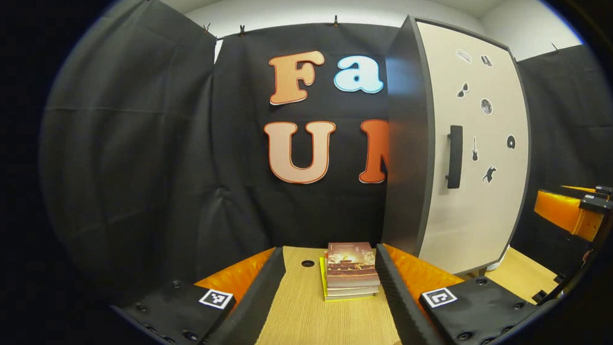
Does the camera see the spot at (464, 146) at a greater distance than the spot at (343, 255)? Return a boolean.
false
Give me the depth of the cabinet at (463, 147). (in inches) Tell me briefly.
Close to 12.8 inches.
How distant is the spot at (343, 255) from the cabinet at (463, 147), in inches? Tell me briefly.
22.2 inches or so.
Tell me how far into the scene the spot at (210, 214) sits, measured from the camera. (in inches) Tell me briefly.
32.4 inches or so.
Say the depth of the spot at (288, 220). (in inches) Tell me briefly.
Approximately 37.4 inches.
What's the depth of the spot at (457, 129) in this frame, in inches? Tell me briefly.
It's about 11.9 inches away.
